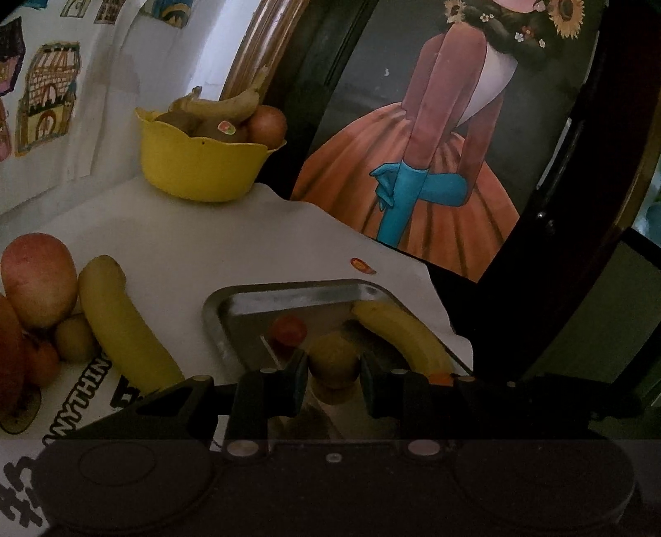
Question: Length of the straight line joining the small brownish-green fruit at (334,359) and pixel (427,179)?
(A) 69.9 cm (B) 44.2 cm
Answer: A

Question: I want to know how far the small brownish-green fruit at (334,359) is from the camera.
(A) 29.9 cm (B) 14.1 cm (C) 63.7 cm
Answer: B

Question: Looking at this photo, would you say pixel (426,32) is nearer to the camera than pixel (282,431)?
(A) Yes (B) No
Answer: B

